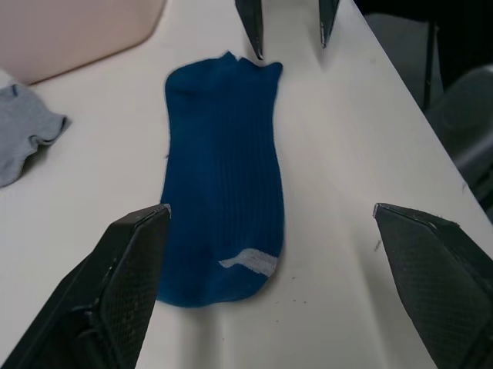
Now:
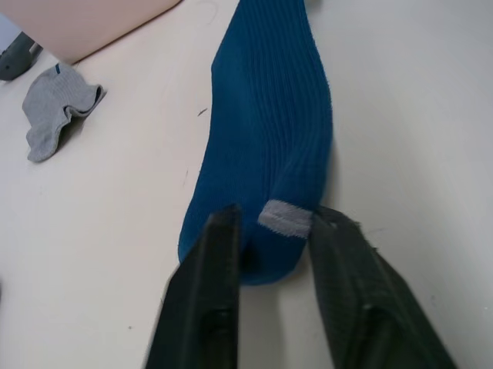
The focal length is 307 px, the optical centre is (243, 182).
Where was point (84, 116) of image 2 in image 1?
[48, 144]
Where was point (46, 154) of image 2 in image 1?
[8, 180]
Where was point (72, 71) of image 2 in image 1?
[31, 95]
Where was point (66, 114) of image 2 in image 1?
[32, 143]
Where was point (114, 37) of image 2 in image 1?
[76, 65]
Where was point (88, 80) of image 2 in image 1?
[49, 106]
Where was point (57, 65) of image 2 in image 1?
[14, 86]
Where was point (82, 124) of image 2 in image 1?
[45, 152]
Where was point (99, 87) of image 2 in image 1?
[65, 117]
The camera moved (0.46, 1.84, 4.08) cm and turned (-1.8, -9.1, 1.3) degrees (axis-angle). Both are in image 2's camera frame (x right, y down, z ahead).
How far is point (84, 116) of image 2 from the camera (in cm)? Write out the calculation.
Match in image 1: (48, 144)
Lens distortion: small
Corrected for the turn = (48, 144) rotated by (1.8, 9.1, -1.3) degrees = (109, 141)
Shift in x = 109 - 84 = 25 px
Pixels from centre = 109 - 243 = -134 px
Depth = (focal length * move right - pixels from centre * move ahead) / shift = (307 * 0.46 - (-134) * 4.08) / 25 = (141.22 - (-546.72)) / 25 = 687.94 / 25 = 27.5 cm
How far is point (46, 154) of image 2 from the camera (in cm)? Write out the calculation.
Match in image 1: (8, 180)
Lens distortion: small
Corrected for the turn = (8, 180) rotated by (1.8, 9.1, -1.3) degrees = (77, 175)
Shift in x = 77 - 46 = 31 px
Pixels from centre = 77 - 243 = -166 px
Depth = (focal length * move right - pixels from centre * move ahead) / shift = (307 * 0.46 - (-166) * 4.08) / 31 = (141.22 - (-677.28)) / 31 = 818.5 / 31 = 26.4 cm
